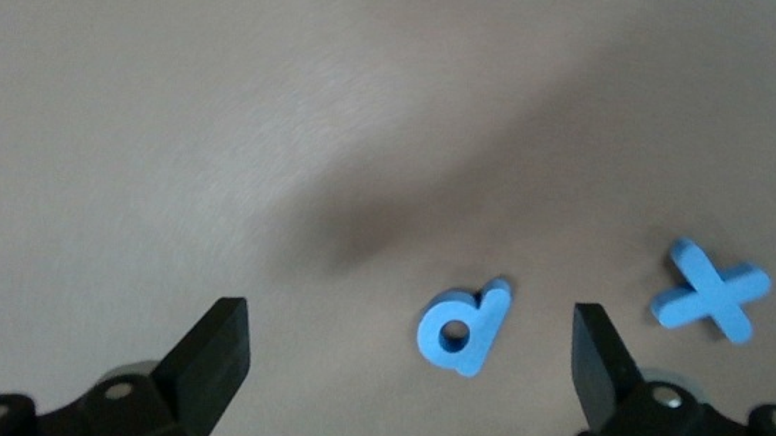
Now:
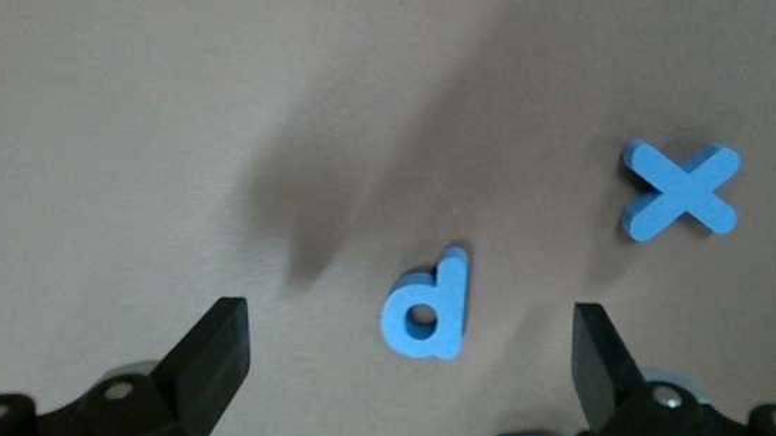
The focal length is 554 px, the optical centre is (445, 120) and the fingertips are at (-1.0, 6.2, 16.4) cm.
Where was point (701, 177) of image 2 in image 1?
[733, 289]
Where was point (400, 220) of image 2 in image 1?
[452, 241]
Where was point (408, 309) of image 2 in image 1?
[445, 322]
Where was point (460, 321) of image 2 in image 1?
[489, 345]
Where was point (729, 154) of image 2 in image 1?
[763, 278]
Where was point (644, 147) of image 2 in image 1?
[693, 247]
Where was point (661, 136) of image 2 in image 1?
[708, 242]
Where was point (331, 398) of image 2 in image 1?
[352, 395]
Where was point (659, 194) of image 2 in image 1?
[693, 292]
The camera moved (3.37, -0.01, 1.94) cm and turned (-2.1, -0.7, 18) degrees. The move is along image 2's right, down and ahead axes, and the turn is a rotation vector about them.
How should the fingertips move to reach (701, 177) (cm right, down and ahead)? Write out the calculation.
In image 1: (733, 289)
Lens distortion: small
With the camera's turn undone = (733, 289) rotated by (2.1, 0.7, -18) degrees = (774, 171)
Parallax in x = 774 − 701 = 73 px
Pixels from centre = 774 − 445 = 329 px
Depth = (focal length × move right − pixels from centre × move ahead) / parallax = (554 × 3.37 − 329 × 1.94) / 73 = (1866.98 − 638.26) / 73 = 1228.72 / 73 = 16.8 cm
Right of the camera = (x − centre x) × depth / focal length = (701 − 445) × 16.8 / 554 = 7.8 cm
Down from the camera = (y − centre y) × depth / focal length = (177 − 120) × 16.8 / 554 = 1.7 cm
Offset = (right, down, depth) − fingertips = (7.8, 1.7, 16.8) − (-1.0, 6.2, 16.4) = (8.8, -4.5, 0.4) cm
Is that point where the fingertips would close? no
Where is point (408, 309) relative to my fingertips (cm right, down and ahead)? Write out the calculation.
In image 1: (445, 322)
Lens distortion: small
With the camera's turn undone = (445, 322) rotated by (2.1, 0.7, -18) degrees = (510, 289)
Parallax in x = 510 − 408 = 102 px
Pixels from centre = 510 − 445 = 65 px
Depth = (focal length × move right − pixels from centre × move ahead) / parallax = (554 × 3.37 − 65 × 1.94) / 102 = (1866.98 − 126.1) / 102 = 1740.88 / 102 = 17.1 cm
Right of the camera = (x − centre x) × depth / focal length = (408 − 445) × 17.1 / 554 = -1.1 cm
Down from the camera = (y − centre y) × depth / focal length = (309 − 120) × 17.1 / 554 = 5.8 cm
Offset = (right, down, depth) − fingertips = (-1.1, 5.8, 17.1) − (-1.0, 6.2, 16.4) = (-0.1, -0.4, 0.7) cm
Is that point where the fingertips would close? maybe
